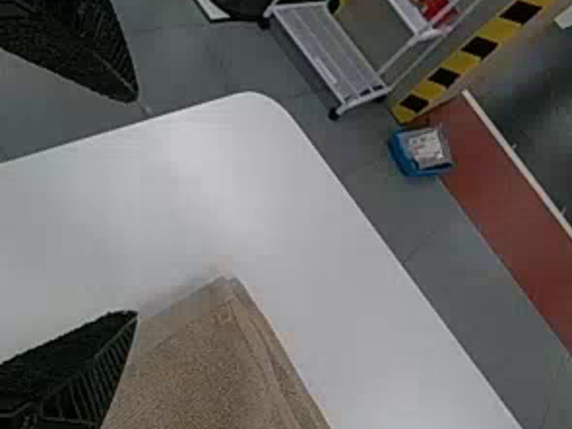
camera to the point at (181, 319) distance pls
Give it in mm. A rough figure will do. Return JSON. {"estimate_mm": 254}
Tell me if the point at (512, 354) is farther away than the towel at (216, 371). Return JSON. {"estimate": true}
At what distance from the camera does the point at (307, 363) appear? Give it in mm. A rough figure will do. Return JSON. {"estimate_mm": 297}
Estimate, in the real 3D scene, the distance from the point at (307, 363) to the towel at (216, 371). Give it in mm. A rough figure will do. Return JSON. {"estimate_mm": 73}
